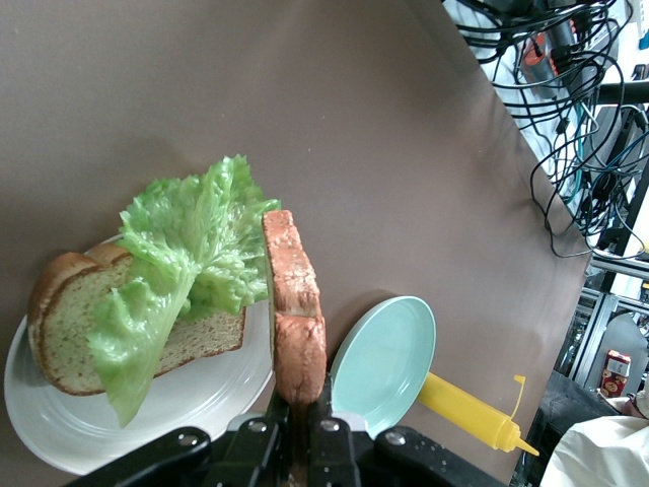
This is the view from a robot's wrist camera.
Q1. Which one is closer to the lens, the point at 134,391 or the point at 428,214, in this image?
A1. The point at 134,391.

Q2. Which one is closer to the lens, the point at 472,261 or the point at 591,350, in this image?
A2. The point at 472,261.

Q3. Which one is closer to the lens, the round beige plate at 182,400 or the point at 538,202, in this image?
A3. The round beige plate at 182,400.

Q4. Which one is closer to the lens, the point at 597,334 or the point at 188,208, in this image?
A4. The point at 188,208.

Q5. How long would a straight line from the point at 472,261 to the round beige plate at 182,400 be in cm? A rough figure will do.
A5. 48 cm.

